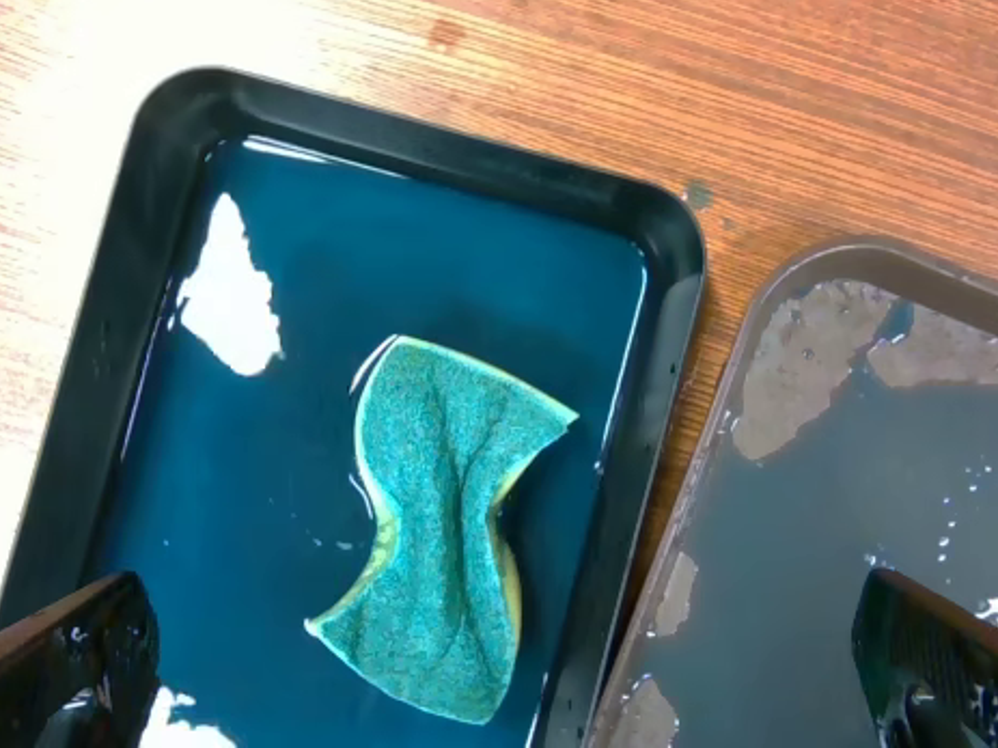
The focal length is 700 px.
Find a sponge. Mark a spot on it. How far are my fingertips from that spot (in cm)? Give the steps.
Where the fingertips would meet: pixel (501, 609), depth ≈ 9.5 cm
Sponge: pixel (442, 520), depth ≈ 22.5 cm
Ahead = object depth - fingertip depth = 22.5 - 9.5 = 13.0 cm
Right of the fingertips ≈ -2.0 cm
Down from the fingertips ≈ 1.7 cm
Total distance = √(ahead² + right² + down²) = √(13.0² + (-2.0)² + 1.7²) = 13.3 cm
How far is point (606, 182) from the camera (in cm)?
22.5
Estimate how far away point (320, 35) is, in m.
0.263
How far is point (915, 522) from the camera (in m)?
0.264
